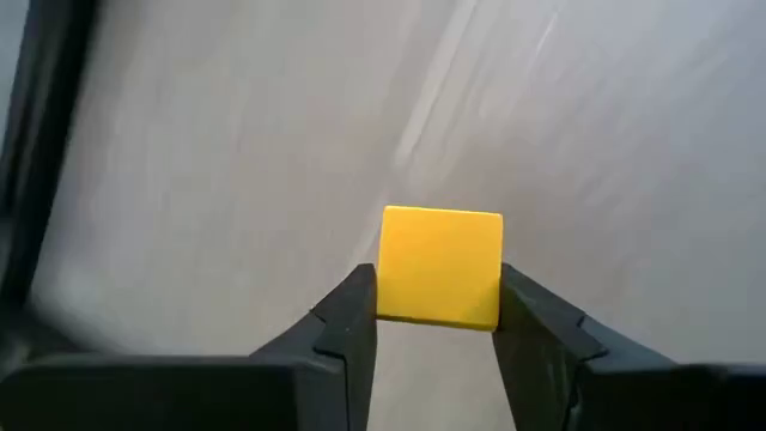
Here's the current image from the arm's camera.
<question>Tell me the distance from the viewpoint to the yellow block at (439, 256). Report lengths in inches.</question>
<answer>3.6 in.</answer>
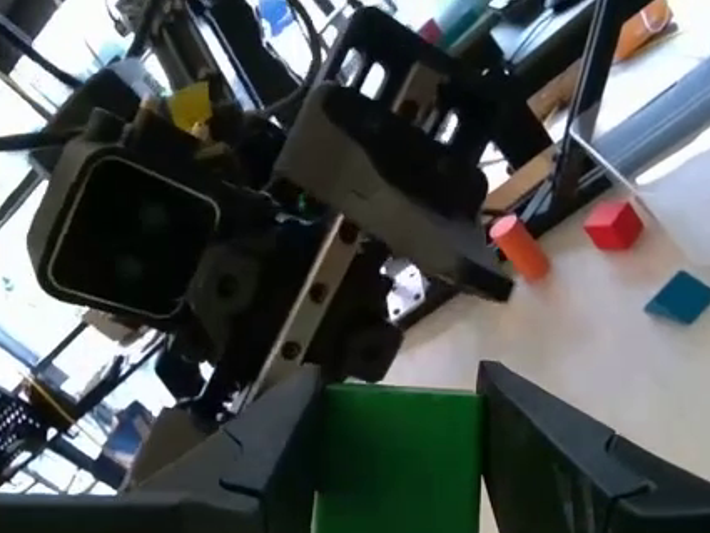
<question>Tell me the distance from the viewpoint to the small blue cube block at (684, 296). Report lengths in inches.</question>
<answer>14.4 in.</answer>
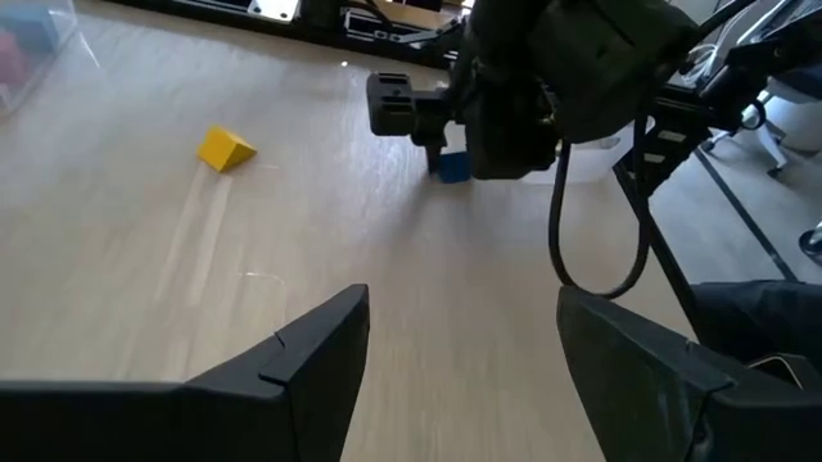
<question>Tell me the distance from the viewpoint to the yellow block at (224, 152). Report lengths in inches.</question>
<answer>13.5 in.</answer>
